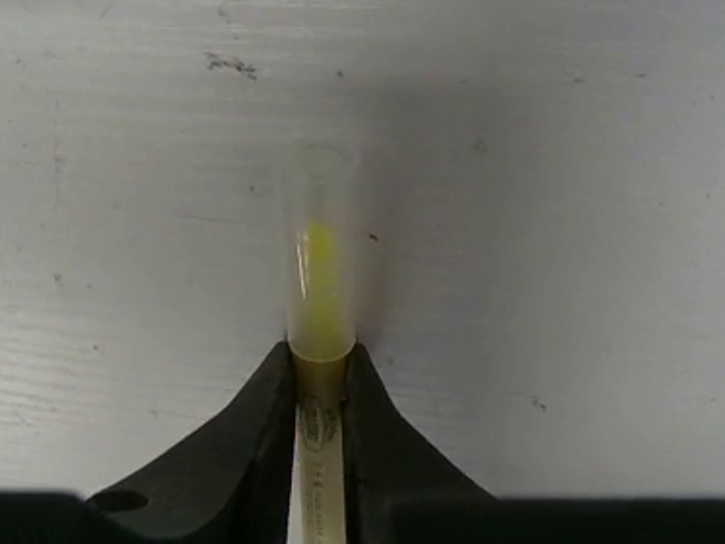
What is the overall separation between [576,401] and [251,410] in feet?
0.238

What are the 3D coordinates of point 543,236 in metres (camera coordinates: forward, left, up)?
(0.127, -0.030, 0.006)

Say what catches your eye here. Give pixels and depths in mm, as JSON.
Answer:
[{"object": "thin yellow stick", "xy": [319, 290], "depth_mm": 137}]

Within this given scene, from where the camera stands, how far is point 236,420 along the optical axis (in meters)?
0.104

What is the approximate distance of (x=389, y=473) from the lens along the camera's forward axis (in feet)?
0.282

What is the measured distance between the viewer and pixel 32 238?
0.451 feet

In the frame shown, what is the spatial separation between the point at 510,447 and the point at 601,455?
0.063ft

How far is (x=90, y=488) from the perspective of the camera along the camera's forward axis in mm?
188

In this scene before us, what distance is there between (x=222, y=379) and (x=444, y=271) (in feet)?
0.178

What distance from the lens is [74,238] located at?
0.448 feet

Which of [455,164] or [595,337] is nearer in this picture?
[455,164]

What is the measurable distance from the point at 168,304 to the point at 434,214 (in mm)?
54

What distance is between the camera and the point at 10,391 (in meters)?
0.166

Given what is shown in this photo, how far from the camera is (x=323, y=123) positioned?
117mm

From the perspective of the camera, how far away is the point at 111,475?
0.601ft

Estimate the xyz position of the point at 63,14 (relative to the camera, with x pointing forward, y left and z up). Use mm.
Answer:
(110, 43, 37)

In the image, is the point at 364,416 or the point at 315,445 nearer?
the point at 364,416

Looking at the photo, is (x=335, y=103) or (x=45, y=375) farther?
(x=45, y=375)
